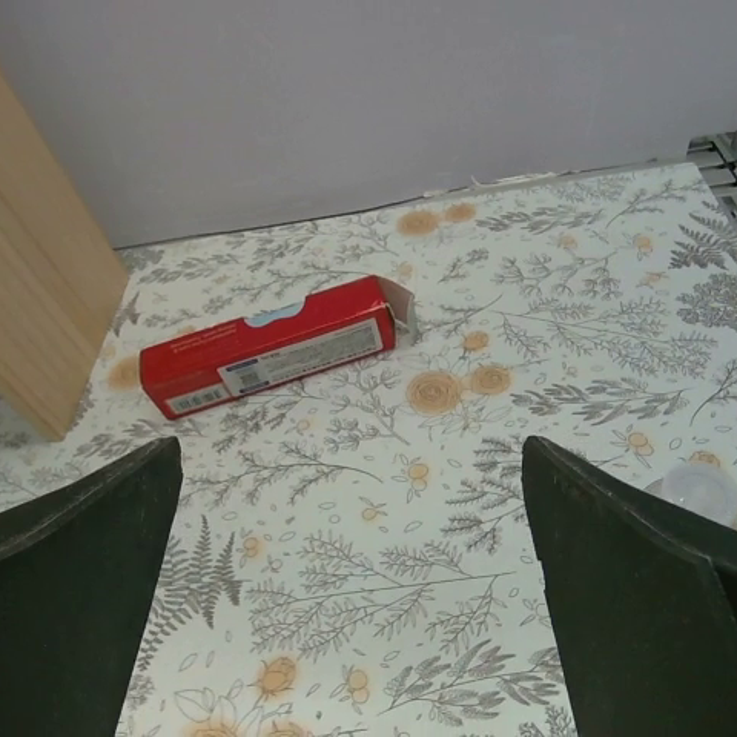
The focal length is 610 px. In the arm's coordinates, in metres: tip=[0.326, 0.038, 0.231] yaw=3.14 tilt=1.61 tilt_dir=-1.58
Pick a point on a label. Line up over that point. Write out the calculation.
Label: at (356, 341)
Going straight down, the gripper lands at: (445, 692)
Gap right in the image: about -0.040 m
Gap up in the image: about 0.234 m
Image right, in the arm's axes = (cos(yaw), sin(yaw)) = (cos(3.14), sin(3.14)) = (-1.000, 0.002)
Image up, in the arm's axes = (-sin(yaw), cos(yaw)) = (-0.002, -1.000)
Move = gap right * image right + gap up * image up = -0.040 * (-1.000, 0.002) + 0.234 * (-0.002, -1.000) = (0.040, -0.234) m
Target = tip + move = (0.326, 0.038) + (0.040, -0.234) = (0.366, -0.196) m
Distance to move = sqrt(0.040^2 + (-0.234)^2) = 0.237 m
Lined up to begin with (within 0.02 m)? 0.237 >= 0.02, so no
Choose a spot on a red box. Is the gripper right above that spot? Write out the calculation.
Red box: at (203, 369)
Going straight down, the gripper lands at: (445, 692)
Gap right in the image: about -0.148 m
Gap up in the image: about 0.208 m
Image right, in the arm's axes = (cos(yaw), sin(yaw)) = (cos(3.14), sin(3.14)) = (-1.000, 0.002)
Image up, in the arm's axes = (-sin(yaw), cos(yaw)) = (-0.002, -1.000)
Move = gap right * image right + gap up * image up = -0.148 * (-1.000, 0.002) + 0.208 * (-0.002, -1.000) = (0.148, -0.208) m
Target = tip + move = (0.326, 0.038) + (0.148, -0.208) = (0.474, -0.170) m
Distance to move = sqrt(0.148^2 + (-0.208)^2) = 0.255 m
Lined up (within 0.02 m)? 0.255 >= 0.02, so no
